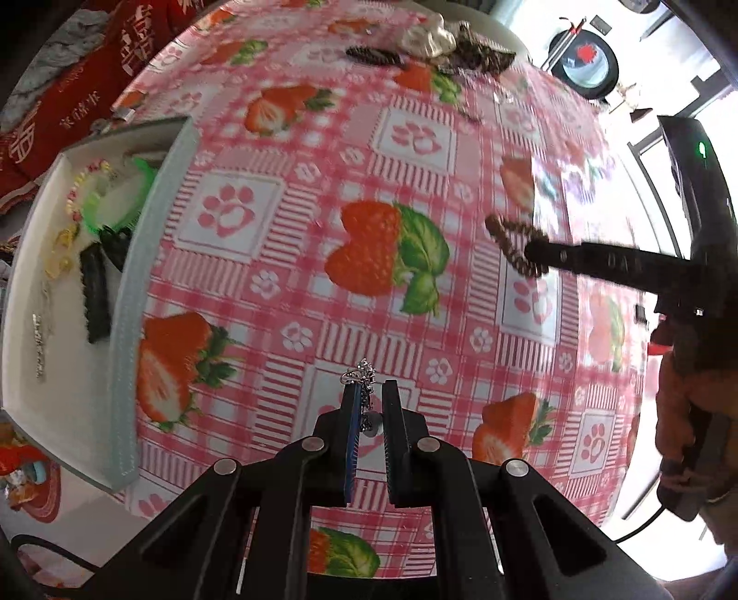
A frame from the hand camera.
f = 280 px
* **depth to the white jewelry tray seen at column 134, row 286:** 5.7 inches.
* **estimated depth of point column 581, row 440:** 8.1 inches.
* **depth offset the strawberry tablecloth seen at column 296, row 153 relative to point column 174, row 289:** 1.3 inches.
